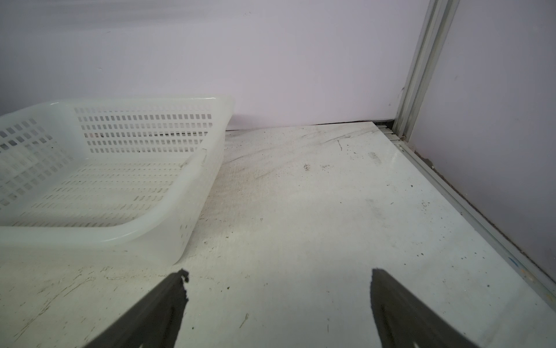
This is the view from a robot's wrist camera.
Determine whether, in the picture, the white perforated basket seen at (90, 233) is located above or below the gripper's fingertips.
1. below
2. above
2
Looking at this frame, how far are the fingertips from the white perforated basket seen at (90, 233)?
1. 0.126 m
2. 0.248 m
1
